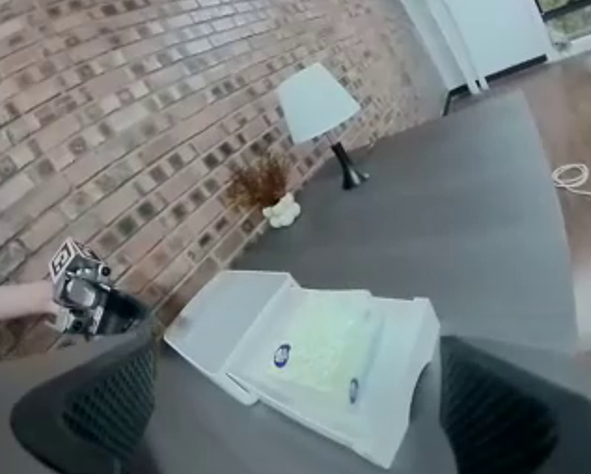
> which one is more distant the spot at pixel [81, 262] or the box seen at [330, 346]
The spot at pixel [81, 262], it's more distant.
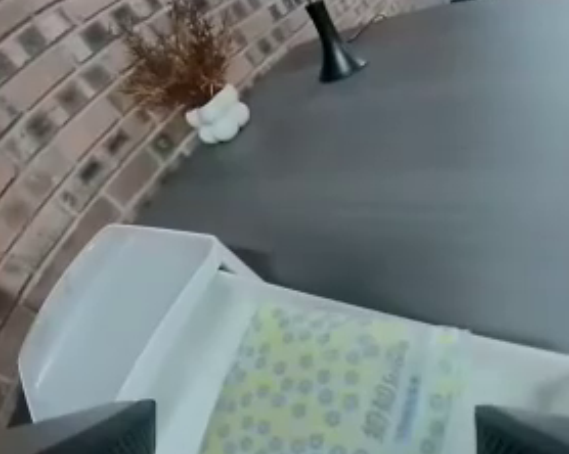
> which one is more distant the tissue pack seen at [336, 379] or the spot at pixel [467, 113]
The spot at pixel [467, 113], it's more distant.
